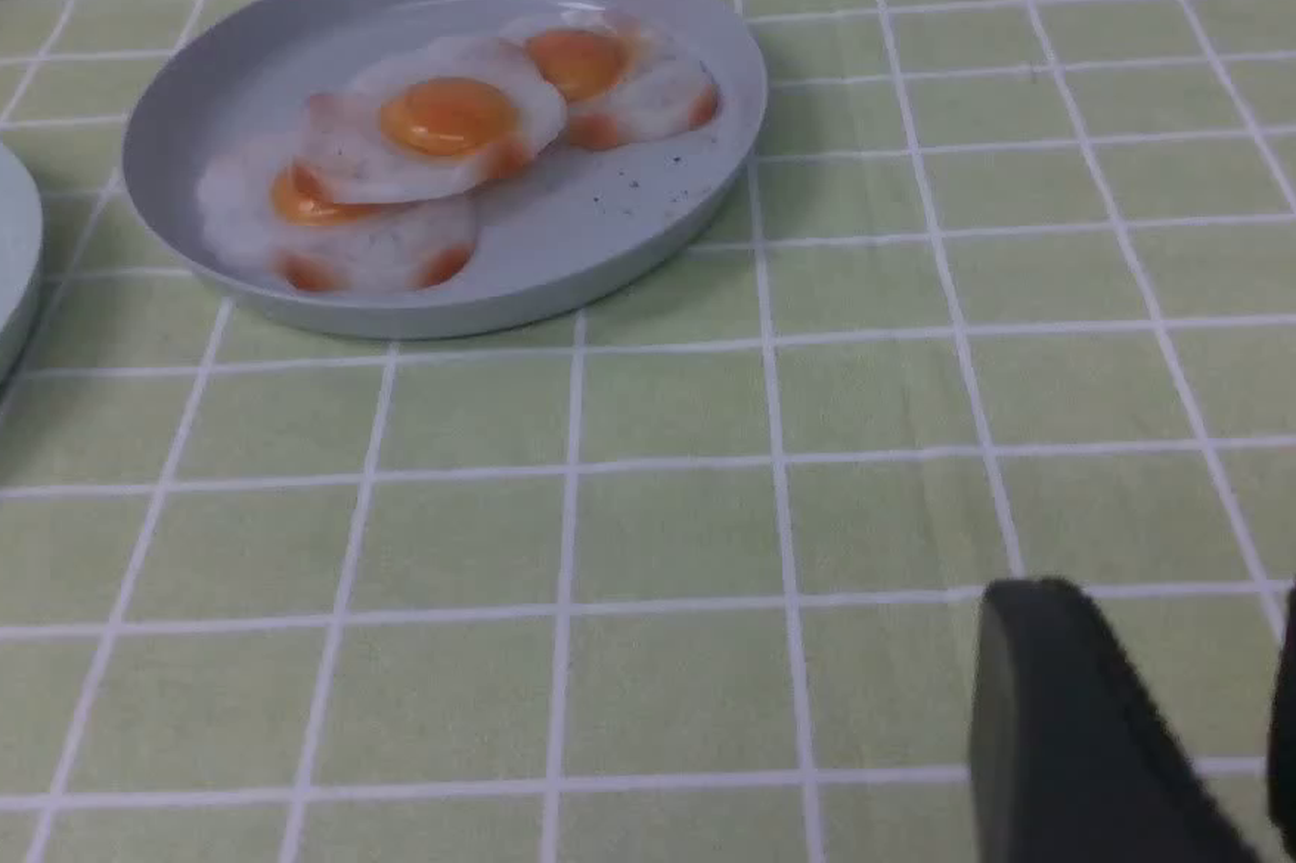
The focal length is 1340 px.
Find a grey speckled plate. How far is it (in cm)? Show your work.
Position in the image: (600, 211)
Edges: (124, 178), (766, 107)
Span in pixels = sqrt((766 - 124)**2 + (178 - 107)**2) = 646 px
Real span ~ 18.4 cm
Distance from the camera = focal length * real span / span in pixels = 1340 * 18.4 / 646 = 38.2 cm
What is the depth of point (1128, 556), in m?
0.28
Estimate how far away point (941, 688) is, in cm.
26.3
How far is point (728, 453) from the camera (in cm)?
31.2
